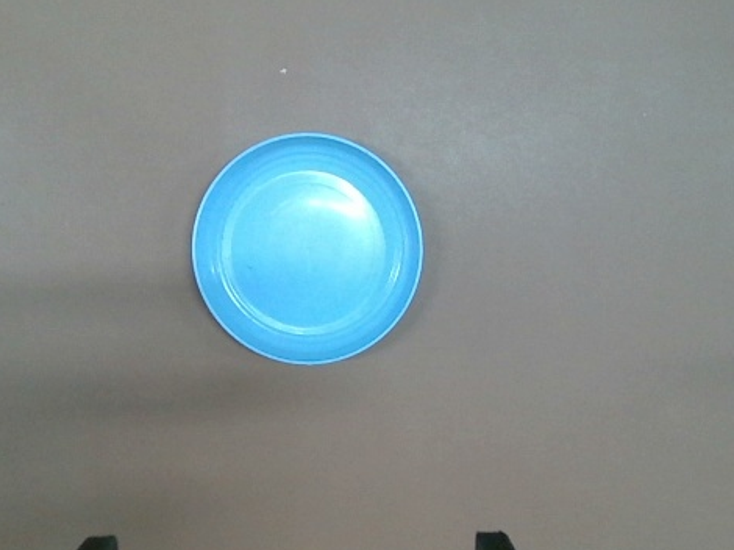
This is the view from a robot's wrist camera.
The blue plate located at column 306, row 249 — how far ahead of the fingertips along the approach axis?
37.9 cm
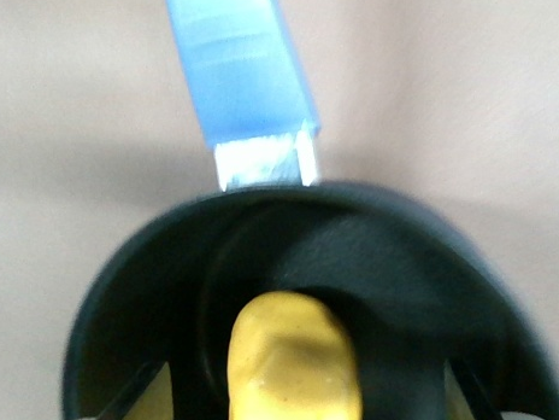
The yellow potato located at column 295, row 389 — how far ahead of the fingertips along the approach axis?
1.2 cm
